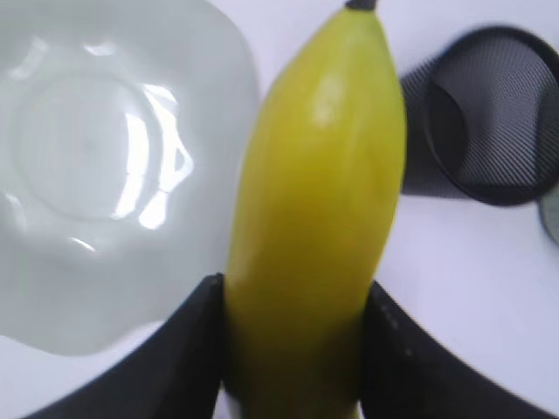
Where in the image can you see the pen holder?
[489, 122]

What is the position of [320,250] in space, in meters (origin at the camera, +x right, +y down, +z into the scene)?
(0.008, 0.011, 0.080)

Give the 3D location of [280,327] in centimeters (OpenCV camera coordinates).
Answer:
(0.0, 2.8, 8.8)

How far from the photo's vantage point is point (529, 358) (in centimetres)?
32.0

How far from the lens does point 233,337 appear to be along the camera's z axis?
99mm

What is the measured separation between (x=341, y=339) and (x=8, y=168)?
240 millimetres

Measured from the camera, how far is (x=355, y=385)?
0.102 m

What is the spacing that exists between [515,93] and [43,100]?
0.257 m

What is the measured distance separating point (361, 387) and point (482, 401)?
0.046m

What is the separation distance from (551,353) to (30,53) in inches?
15.97

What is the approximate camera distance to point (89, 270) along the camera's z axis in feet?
0.873

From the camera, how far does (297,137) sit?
0.075 meters

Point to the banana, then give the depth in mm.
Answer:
[314, 219], 78 mm

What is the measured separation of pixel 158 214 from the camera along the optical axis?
0.877 feet

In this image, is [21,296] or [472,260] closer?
[21,296]

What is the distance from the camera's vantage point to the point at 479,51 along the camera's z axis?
0.682ft

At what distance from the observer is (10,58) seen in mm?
247

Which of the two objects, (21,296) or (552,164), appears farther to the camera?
(21,296)

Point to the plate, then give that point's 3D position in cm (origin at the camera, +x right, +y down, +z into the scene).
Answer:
(97, 167), at (-11.0, -1.6, 26.0)

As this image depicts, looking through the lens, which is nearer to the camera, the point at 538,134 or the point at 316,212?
the point at 316,212
